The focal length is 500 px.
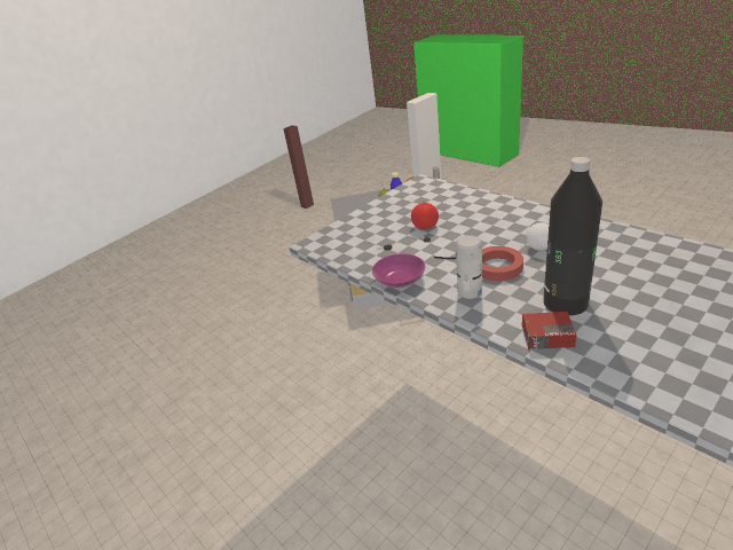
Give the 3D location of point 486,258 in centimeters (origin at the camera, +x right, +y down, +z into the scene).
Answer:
(28.7, -4.0, 120.7)

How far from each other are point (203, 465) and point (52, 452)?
64.1 cm

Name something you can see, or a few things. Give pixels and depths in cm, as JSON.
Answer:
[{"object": "can", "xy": [469, 267], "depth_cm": 104.7}, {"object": "bottle", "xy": [572, 241], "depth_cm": 91.8}, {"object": "bowl", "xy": [399, 269], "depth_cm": 122.1}, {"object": "ball", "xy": [538, 236], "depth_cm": 117.8}]

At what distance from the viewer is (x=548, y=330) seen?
93.6 cm

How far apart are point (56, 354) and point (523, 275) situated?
2.286 m

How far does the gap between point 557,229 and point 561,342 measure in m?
0.207

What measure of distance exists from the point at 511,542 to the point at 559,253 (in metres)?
0.918

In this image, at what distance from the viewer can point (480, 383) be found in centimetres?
191.4

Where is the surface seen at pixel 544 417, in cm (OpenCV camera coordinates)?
(61.8, 49.5, 174.5)

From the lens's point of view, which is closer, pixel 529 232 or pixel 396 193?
pixel 529 232

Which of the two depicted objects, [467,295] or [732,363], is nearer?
[732,363]

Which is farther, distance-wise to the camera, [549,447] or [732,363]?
[549,447]

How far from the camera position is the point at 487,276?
114.4 centimetres

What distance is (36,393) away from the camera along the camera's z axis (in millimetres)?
2209

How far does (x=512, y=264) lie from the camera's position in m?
1.144

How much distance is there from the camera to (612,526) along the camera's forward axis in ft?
4.627

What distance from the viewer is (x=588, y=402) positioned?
177.2cm

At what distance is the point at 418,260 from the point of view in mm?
1200
